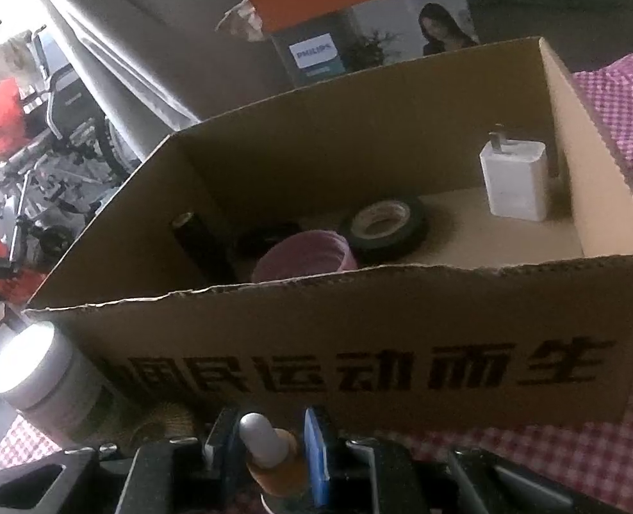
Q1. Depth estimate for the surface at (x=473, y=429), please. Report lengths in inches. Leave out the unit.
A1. 8.1

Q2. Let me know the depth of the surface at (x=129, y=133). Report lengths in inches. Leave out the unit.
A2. 51.3

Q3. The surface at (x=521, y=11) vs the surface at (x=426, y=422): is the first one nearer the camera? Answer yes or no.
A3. no

